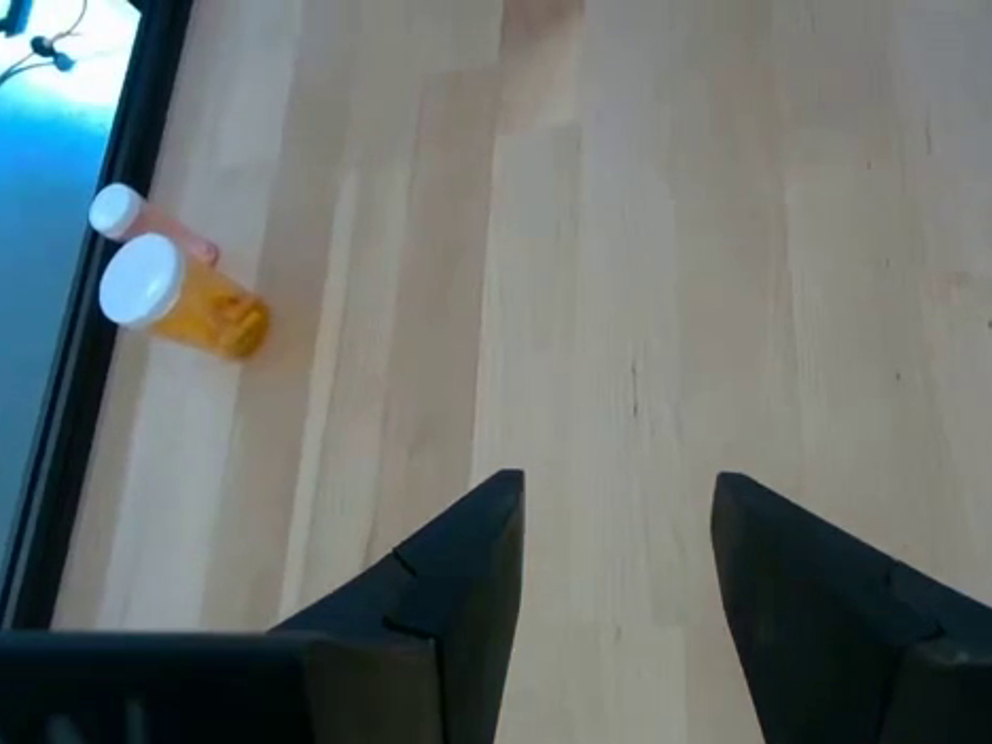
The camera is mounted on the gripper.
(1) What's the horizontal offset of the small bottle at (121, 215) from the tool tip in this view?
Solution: 9.1 inches to the left
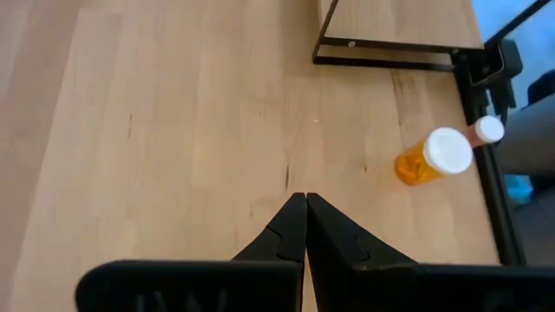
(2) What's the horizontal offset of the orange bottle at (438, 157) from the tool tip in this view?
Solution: 5.2 inches to the right
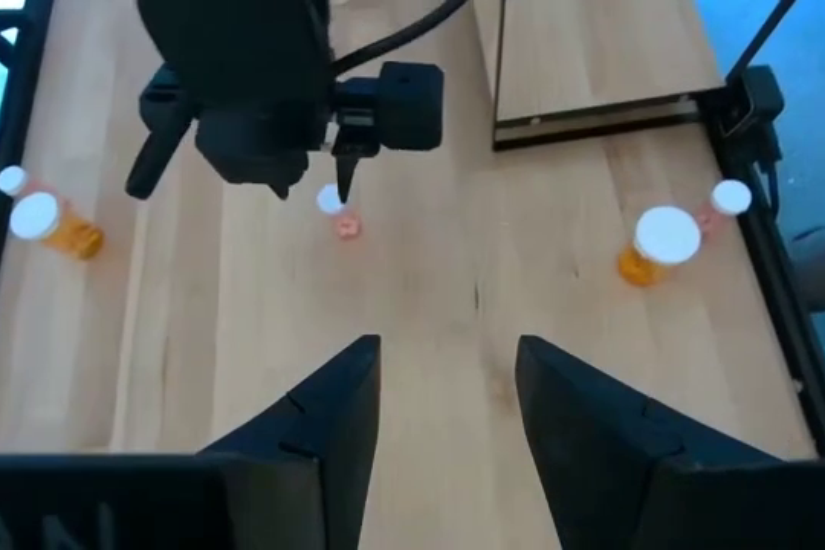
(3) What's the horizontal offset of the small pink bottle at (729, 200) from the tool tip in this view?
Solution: 9.3 inches to the right
